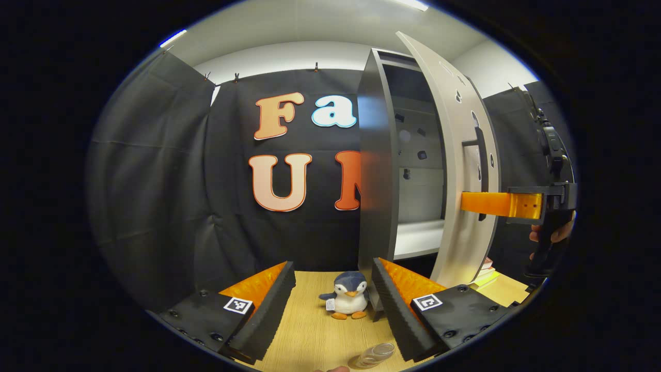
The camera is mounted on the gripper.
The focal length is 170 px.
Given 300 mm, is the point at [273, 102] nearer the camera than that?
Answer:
Nope
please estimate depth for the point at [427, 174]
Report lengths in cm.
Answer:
60.5
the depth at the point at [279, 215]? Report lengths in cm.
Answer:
75.9
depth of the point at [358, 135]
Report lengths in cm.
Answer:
77.8
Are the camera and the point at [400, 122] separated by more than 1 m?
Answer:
Nope
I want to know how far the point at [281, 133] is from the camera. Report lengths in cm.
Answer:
76.0
